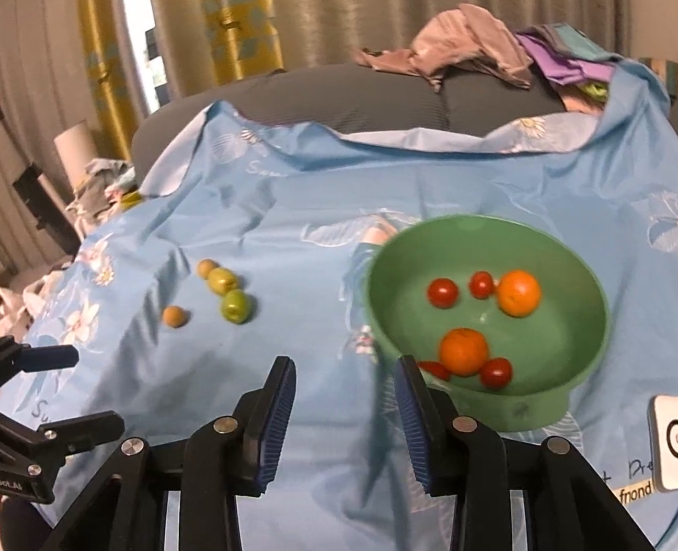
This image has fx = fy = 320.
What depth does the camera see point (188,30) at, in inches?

30.4 in

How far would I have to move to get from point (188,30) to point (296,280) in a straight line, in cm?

104.0 cm

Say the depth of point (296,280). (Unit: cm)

37.8 cm

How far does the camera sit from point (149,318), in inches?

13.4 in

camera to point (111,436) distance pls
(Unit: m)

0.128 m

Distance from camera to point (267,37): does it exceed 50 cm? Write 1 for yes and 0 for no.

1

